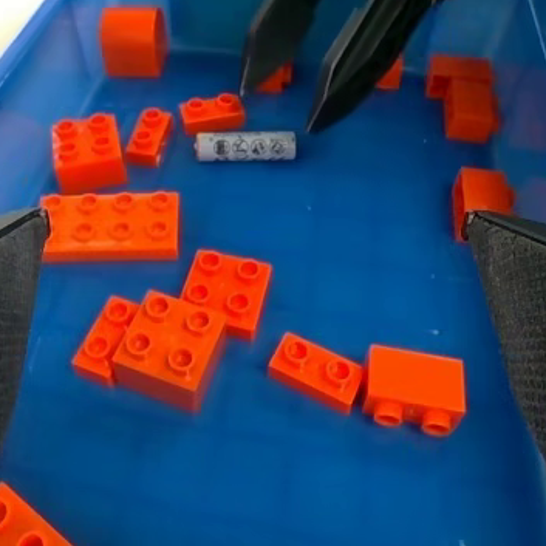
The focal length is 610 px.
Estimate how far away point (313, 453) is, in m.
0.194
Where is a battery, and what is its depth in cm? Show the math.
Position in the image: (245, 149)
Endpoints: (195, 146), (296, 146)
Size in the image = 296 - 195 = 101 px
Actual size ≈ 4.5 cm
Distance from the camera = focal length · actual size / size in the image = 610 · 4.5 / 101 = 27.2 cm
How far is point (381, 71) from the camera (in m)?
0.245
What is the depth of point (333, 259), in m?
0.245
